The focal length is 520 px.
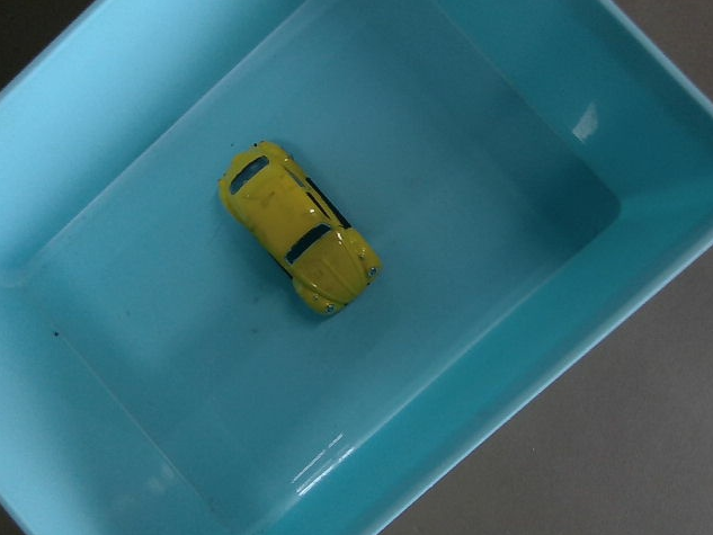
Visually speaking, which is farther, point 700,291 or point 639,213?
point 700,291

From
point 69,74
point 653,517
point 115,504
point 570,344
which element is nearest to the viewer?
point 570,344

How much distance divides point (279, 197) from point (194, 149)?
0.077m

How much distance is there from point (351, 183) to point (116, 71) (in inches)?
5.43

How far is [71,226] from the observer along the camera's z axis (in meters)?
0.325

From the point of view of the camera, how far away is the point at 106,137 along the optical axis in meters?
0.290

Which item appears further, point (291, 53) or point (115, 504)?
point (291, 53)

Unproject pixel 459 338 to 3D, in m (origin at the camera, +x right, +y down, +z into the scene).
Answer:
(0.061, 0.042, 0.310)

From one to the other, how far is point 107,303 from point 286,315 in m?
0.112

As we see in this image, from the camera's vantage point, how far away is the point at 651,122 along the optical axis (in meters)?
0.235

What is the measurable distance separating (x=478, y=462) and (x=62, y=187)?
0.289 metres

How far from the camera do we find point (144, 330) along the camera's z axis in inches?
12.63

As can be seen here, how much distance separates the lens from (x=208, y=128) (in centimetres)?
32.2

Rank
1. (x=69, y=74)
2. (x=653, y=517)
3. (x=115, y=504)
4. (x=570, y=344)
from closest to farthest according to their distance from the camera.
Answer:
1. (x=570, y=344)
2. (x=69, y=74)
3. (x=115, y=504)
4. (x=653, y=517)

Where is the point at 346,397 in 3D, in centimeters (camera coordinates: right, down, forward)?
(-0.6, 7.8, 31.3)

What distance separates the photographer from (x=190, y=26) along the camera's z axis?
0.269m

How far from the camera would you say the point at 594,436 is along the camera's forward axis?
306 millimetres

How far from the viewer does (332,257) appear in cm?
29.2

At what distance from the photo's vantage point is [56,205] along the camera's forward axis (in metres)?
0.303

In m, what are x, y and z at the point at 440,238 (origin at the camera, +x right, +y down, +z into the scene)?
(0.051, -0.018, 0.312)

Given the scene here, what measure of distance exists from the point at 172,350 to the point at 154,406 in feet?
0.117

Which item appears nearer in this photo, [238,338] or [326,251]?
[326,251]
